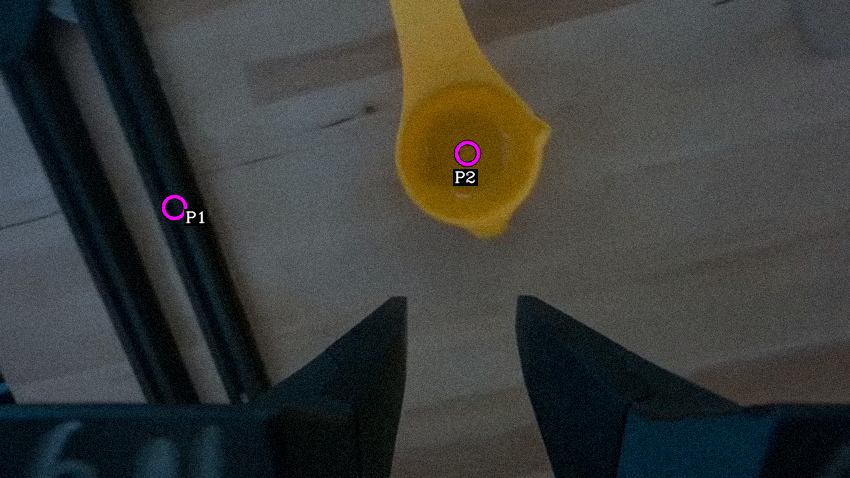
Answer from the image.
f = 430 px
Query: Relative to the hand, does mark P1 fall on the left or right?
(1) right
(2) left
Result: 2
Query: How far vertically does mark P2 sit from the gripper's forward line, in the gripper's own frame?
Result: 1.9 centimeters up
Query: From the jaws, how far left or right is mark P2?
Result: 1.3 centimeters right
